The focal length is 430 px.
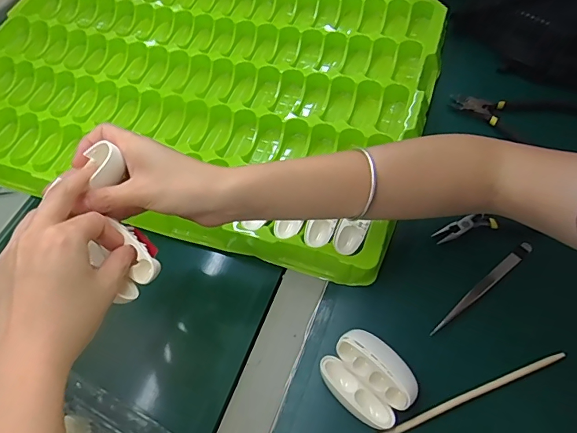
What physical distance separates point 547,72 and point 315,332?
391mm

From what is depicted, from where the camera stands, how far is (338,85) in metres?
0.52

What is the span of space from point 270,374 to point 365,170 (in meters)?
0.19

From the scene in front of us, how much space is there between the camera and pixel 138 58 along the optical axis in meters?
0.59

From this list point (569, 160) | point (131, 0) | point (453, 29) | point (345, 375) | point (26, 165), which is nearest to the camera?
point (569, 160)

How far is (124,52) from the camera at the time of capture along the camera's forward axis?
58.8 centimetres

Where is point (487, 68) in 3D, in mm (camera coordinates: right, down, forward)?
(241, -180, 526)

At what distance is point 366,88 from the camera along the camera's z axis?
504 millimetres

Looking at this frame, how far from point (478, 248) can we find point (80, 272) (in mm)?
342

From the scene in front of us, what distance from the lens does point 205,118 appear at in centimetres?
51.9

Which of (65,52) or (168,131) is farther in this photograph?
(65,52)

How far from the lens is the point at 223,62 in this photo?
0.56 m

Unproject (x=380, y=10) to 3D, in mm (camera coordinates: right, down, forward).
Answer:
(122, -274, 577)

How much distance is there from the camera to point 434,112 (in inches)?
19.82

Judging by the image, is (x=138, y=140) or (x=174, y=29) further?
(x=174, y=29)

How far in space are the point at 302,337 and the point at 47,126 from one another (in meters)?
0.38

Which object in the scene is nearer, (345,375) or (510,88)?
(345,375)

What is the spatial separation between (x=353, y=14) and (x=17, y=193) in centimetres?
47.8

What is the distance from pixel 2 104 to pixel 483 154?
1.772ft

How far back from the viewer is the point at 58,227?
0.26m

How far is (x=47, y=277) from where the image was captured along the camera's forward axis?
9.42 inches

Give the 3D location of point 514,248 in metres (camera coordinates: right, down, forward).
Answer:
(0.211, 0.030, 0.406)

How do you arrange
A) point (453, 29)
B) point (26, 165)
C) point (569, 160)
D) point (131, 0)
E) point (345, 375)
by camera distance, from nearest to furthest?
point (569, 160) → point (345, 375) → point (26, 165) → point (453, 29) → point (131, 0)
